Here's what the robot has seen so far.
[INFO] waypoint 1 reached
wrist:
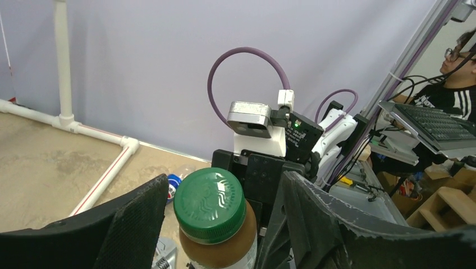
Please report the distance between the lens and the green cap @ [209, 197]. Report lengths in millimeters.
134 mm

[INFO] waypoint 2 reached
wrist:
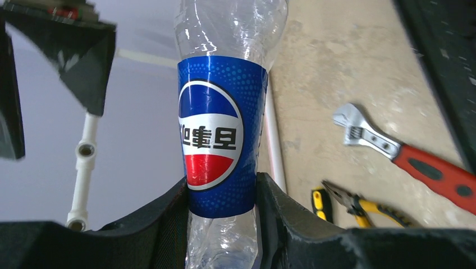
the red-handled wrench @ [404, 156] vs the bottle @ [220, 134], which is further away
the red-handled wrench

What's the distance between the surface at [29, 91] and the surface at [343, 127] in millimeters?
857 mm

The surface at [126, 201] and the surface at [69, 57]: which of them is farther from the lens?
the surface at [126, 201]

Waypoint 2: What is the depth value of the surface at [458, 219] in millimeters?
261 mm

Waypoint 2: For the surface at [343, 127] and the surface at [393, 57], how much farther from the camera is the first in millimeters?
64 mm

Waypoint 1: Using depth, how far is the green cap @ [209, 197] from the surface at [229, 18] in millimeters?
569 mm

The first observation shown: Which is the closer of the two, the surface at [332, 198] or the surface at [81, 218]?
the surface at [81, 218]

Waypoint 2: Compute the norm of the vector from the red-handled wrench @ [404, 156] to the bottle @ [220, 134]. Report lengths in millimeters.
284 mm

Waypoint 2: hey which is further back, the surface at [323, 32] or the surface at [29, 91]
the surface at [29, 91]

